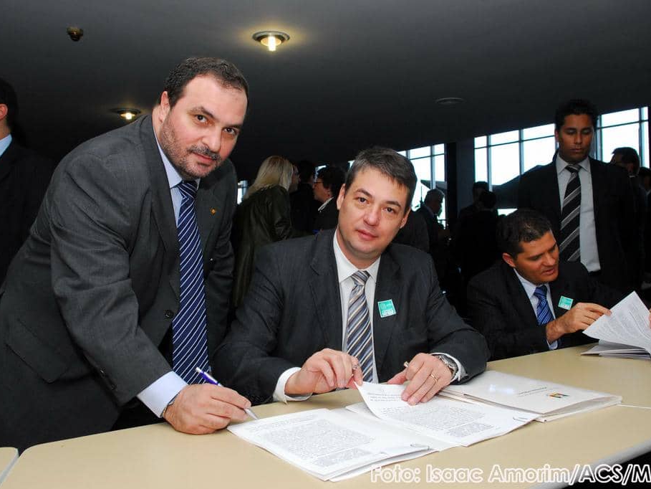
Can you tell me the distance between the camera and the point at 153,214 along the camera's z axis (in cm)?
158

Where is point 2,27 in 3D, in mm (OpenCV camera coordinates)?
(-2756, -1848, 5097)

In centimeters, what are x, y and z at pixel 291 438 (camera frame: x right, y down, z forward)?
(-7, 41, 128)

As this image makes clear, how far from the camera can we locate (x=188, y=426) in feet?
4.28

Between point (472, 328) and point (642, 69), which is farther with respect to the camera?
point (642, 69)

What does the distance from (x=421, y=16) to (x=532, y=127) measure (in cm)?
547

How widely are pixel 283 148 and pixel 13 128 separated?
27.3 ft

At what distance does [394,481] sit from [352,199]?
1125mm

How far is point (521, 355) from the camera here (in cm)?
255

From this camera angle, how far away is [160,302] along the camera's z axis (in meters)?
1.63

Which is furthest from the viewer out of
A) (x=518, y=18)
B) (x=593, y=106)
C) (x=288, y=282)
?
(x=518, y=18)

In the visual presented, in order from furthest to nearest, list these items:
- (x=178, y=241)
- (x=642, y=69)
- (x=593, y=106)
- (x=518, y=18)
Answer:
(x=642, y=69), (x=518, y=18), (x=593, y=106), (x=178, y=241)

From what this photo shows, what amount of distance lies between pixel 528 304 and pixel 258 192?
2.18 metres

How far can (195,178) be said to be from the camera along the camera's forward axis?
5.67 feet

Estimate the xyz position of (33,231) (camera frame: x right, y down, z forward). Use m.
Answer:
(-0.81, -0.03, 1.65)

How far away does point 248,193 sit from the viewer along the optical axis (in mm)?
4461

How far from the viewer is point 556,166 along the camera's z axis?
346 cm

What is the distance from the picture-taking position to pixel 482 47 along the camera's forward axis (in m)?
5.64

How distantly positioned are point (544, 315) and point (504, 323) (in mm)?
197

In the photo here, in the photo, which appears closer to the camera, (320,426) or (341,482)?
(341,482)

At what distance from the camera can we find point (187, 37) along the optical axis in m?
5.32

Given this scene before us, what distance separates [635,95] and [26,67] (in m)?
7.17

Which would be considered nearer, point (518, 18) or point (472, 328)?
point (472, 328)
